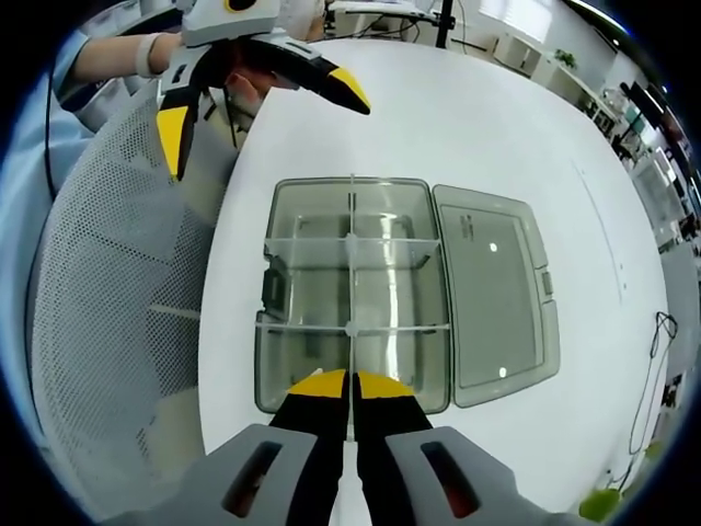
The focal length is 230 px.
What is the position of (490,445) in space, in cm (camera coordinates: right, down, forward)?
(12.3, 15.7, 13.2)

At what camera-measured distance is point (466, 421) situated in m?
0.143

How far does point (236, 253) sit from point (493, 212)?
0.776 feet

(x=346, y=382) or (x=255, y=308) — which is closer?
(x=346, y=382)

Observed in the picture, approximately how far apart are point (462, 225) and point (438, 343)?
0.096 meters

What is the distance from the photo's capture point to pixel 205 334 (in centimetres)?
16.9

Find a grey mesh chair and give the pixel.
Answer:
(122,285)

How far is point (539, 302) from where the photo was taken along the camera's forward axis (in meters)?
0.151

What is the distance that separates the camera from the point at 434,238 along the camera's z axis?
15.6cm

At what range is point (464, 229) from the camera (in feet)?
0.552

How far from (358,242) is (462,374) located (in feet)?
0.368

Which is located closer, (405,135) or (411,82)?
(405,135)

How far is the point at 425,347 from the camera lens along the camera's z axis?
157 millimetres

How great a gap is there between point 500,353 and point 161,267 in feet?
1.016

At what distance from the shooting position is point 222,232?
201 millimetres

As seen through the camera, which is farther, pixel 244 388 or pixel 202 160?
pixel 202 160

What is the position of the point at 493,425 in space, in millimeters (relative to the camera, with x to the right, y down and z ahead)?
(124, 137, 139)

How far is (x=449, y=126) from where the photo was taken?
0.829ft
